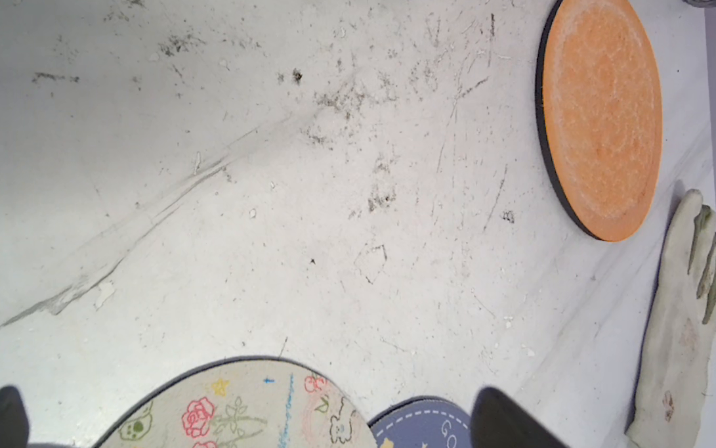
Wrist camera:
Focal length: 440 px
Q1. Find the distance between the spot at pixel (462, 352) and the camera. (in inches) Just the number.
A1. 12.8

Q2. Depth estimate for the orange coaster at (604, 106), please. (in inches) Just the number.
A2. 17.4

Q3. distance from the orange coaster at (604, 106) to the spot at pixel (121, 261)? (in inches) Just the number.
A3. 16.8

Q4. What's the camera's distance to the spot at pixel (114, 330)? (in inches) Just the number.
A4. 6.8

